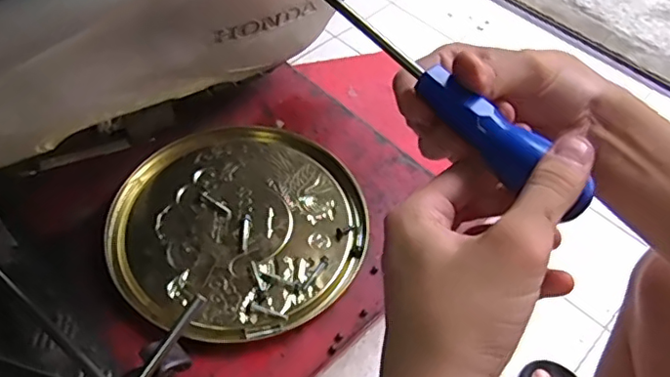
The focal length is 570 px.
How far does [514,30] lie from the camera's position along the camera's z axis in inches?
54.08

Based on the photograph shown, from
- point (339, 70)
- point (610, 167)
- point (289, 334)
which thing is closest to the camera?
point (610, 167)

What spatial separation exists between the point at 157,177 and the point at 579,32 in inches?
46.49

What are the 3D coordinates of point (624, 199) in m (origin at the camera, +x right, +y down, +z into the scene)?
(0.166, 0.006, 0.326)

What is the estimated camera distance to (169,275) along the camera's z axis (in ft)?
1.837

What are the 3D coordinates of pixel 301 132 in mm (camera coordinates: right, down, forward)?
(-41, -69, 697)

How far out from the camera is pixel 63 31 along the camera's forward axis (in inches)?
12.75

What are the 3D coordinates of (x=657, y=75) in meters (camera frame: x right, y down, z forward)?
(0.758, -0.265, 1.339)

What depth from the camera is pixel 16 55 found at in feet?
1.030

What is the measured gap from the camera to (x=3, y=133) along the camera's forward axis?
324 millimetres

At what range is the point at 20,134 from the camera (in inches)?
13.04

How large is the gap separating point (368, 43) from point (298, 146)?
0.702 m

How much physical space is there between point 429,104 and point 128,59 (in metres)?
0.192

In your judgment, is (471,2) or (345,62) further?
(471,2)

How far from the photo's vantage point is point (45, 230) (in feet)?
1.964

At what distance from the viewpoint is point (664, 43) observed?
4.790ft

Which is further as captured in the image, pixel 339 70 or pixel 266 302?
pixel 339 70

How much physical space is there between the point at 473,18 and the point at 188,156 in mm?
971

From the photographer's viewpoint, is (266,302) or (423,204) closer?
(423,204)

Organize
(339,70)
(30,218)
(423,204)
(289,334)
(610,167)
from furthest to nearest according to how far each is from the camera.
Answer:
(339,70) > (30,218) > (289,334) > (610,167) > (423,204)

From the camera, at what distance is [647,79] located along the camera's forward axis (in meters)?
1.313

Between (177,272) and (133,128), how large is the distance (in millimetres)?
158

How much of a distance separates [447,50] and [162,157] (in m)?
0.423
